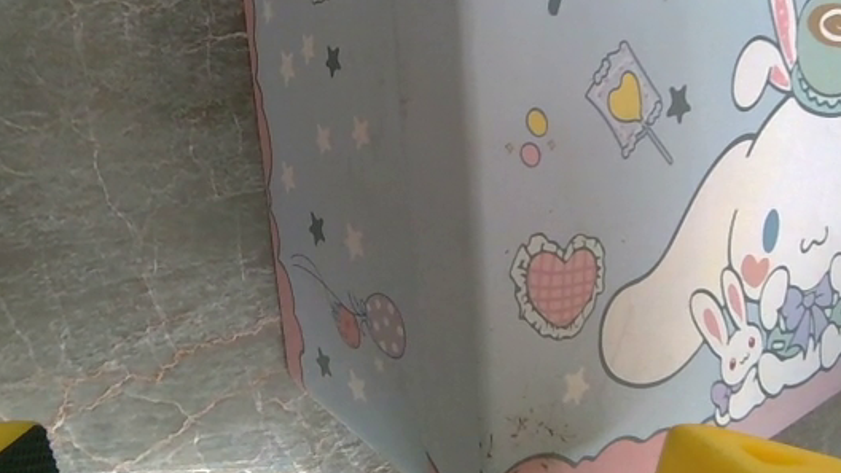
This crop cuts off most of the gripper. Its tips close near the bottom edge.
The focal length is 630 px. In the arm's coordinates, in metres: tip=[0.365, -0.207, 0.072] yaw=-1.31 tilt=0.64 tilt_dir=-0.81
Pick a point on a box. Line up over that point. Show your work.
Box: at (561, 67)
Going straight down, the gripper lands at: (213, 340)
Gap right in the picture: about 0.022 m
Gap up in the picture: about 0.055 m
Picture right, in the arm's axes = (cos(yaw), sin(yaw)) = (cos(-1.31), sin(-1.31)) = (0.258, -0.966)
Picture up, in the arm's axes = (-sin(yaw), cos(yaw)) = (0.966, 0.258)
Move = gap right * picture right + gap up * picture up = 0.022 * (0.258, -0.966) + 0.055 * (0.966, 0.258) = (0.059, -0.007) m
Target = tip + move = (0.365, -0.207) + (0.059, -0.007) = (0.424, -0.214) m
Distance to move = sqrt(0.059^2 + (-0.007)^2) = 0.059 m
Lined up to begin with (within 0.02 m)? 0.059 >= 0.02, so no
